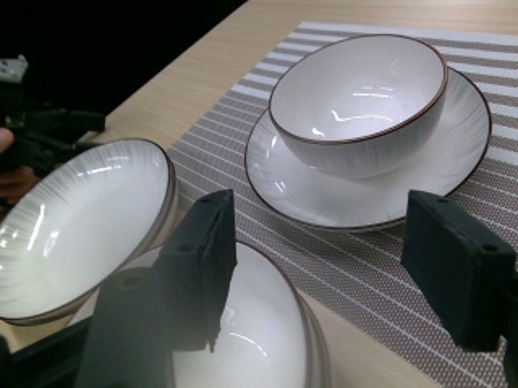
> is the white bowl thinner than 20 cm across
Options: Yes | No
Yes
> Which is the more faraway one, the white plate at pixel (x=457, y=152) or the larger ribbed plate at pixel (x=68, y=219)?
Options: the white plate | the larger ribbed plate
the larger ribbed plate
